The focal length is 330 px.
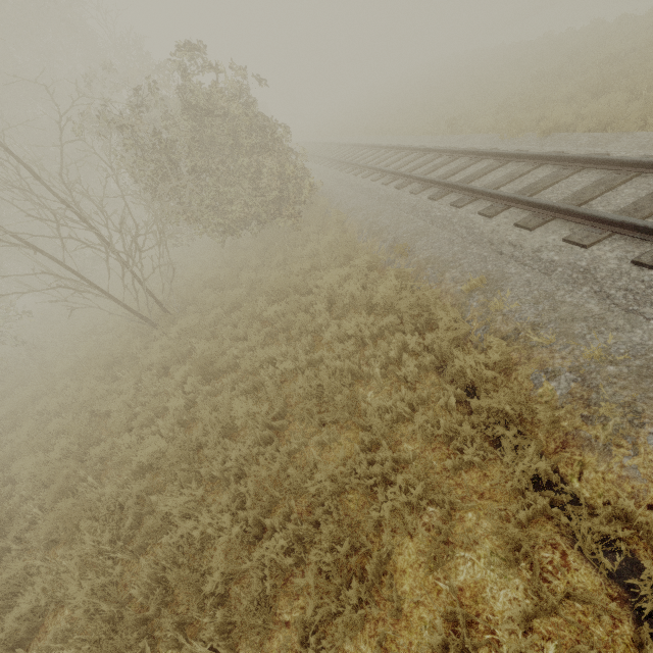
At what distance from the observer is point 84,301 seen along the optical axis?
17.2m

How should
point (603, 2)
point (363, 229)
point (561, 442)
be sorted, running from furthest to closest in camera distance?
point (603, 2), point (363, 229), point (561, 442)

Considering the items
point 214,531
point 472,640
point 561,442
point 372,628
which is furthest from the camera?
point 214,531

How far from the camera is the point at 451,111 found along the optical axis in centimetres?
1684

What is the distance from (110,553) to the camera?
4133 mm

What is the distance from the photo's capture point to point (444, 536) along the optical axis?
3164 millimetres

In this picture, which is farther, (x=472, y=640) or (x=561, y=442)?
(x=561, y=442)

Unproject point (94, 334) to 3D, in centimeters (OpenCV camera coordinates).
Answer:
(-843, 28, 1185)

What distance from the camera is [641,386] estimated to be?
3.07 meters

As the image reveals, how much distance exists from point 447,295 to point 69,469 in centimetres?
729

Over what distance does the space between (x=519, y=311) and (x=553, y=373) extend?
1.03 m

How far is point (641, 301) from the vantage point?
11.9ft

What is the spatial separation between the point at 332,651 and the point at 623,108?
12.5m

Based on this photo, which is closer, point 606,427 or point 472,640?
point 472,640

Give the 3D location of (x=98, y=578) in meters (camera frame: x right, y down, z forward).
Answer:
(-2.91, 3.21, 4.16)

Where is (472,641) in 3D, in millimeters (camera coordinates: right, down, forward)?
(1182, 2540, 2635)

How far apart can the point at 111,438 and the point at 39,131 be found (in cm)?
1977

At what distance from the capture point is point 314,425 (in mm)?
4680

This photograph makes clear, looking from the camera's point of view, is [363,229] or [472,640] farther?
[363,229]

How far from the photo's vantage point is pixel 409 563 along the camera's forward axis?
3.20m

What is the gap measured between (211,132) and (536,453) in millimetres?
11082

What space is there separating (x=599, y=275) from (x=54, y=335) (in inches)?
742
